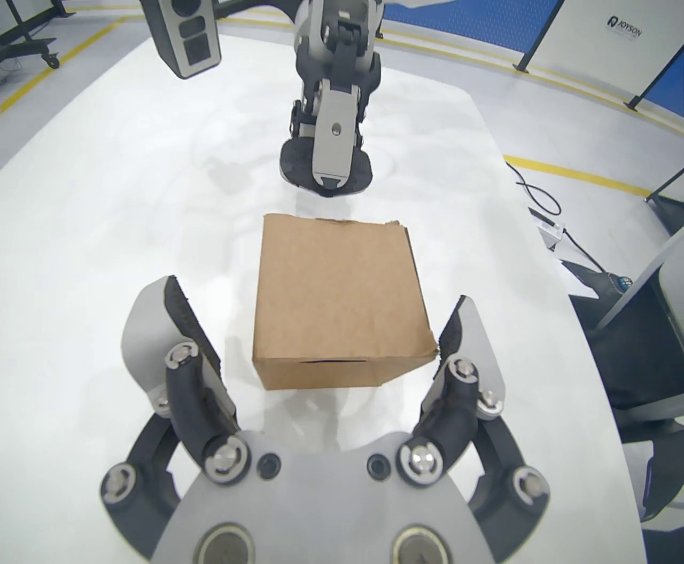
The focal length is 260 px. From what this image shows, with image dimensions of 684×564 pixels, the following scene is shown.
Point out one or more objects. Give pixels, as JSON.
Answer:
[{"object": "carton", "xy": [340, 298]}]

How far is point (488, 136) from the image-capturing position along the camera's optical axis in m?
0.411

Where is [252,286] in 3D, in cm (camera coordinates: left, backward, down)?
(6.1, -20.8, 0.0)

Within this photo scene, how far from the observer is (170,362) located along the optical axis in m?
0.074

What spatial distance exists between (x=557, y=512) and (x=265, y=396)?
0.712 feet

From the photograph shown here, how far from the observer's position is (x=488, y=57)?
92.25 inches

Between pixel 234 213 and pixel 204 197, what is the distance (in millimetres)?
36

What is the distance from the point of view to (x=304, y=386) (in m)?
0.165

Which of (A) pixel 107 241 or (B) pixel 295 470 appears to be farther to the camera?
(A) pixel 107 241

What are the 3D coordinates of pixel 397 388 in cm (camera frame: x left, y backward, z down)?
(-5.1, -18.5, 7.4)

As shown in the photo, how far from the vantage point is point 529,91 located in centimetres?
209.5

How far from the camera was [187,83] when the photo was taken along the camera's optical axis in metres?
0.344

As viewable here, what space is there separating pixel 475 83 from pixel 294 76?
253.1cm

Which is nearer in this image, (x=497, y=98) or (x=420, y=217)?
(x=420, y=217)

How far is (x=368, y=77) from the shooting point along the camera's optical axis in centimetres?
14.4

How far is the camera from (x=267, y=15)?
2133 millimetres

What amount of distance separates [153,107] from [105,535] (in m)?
0.416

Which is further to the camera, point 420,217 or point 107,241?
point 420,217
